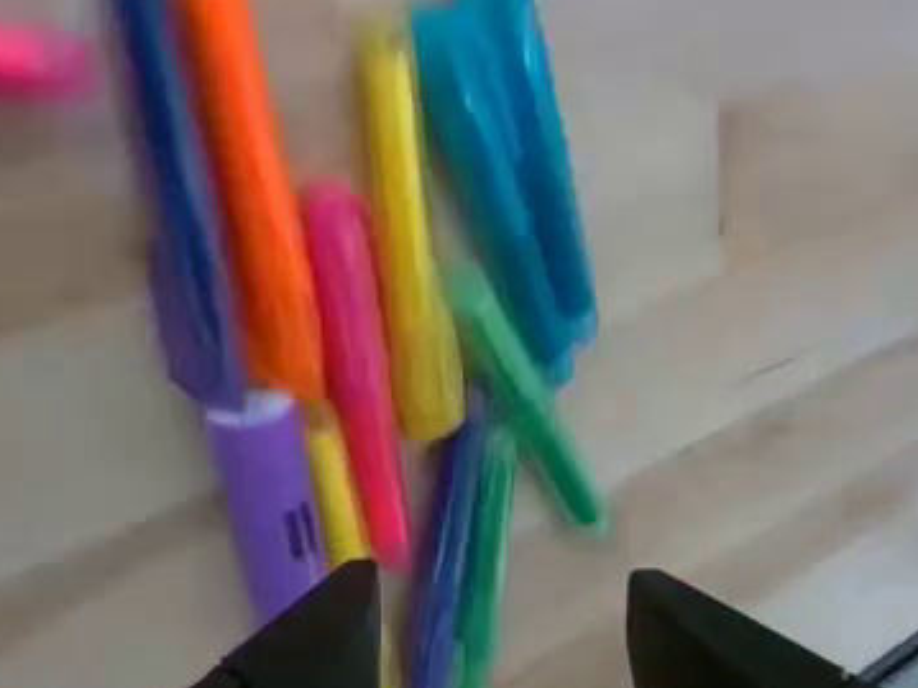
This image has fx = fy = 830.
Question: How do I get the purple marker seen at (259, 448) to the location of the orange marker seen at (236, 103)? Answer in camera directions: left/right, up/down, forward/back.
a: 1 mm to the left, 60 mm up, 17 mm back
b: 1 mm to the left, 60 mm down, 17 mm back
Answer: a: 1 mm to the left, 60 mm up, 17 mm back

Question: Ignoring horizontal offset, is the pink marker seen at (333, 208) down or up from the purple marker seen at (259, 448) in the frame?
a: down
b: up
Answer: b: up

